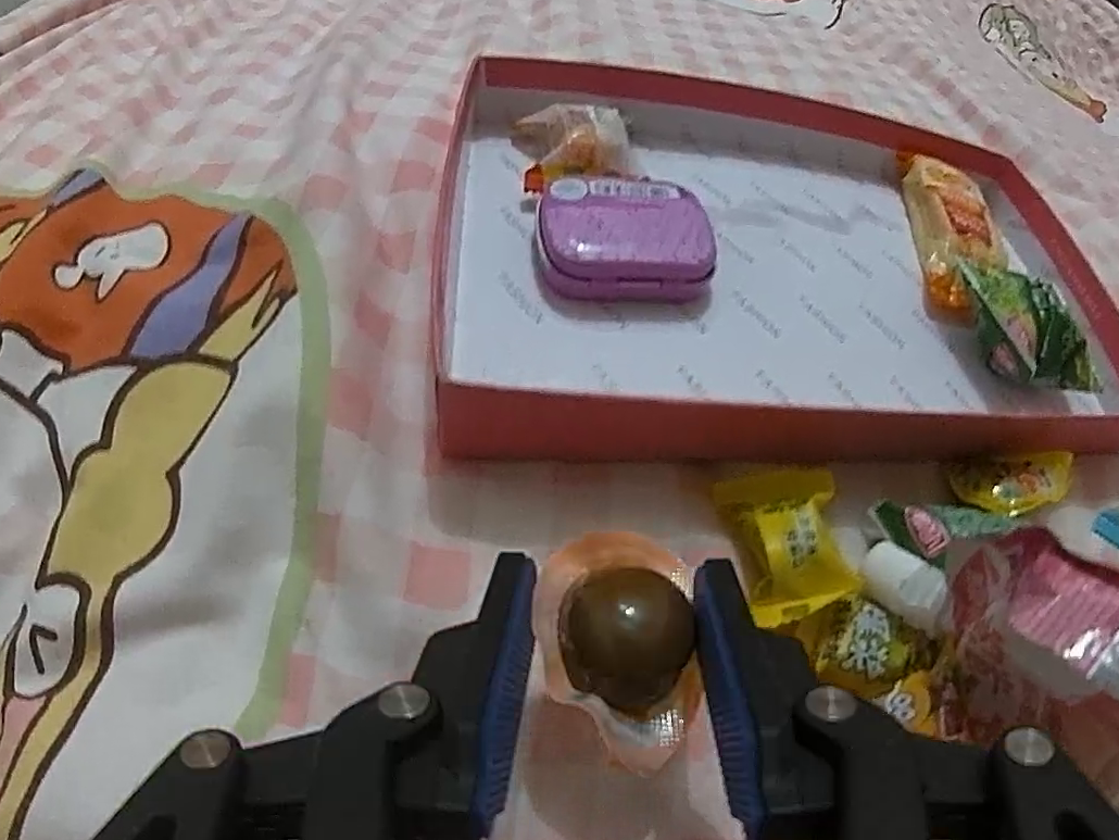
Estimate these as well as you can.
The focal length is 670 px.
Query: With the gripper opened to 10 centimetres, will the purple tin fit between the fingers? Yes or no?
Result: yes
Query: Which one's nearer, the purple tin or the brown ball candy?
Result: the brown ball candy
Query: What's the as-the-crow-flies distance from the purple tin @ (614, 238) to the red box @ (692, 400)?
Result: about 7.5 centimetres
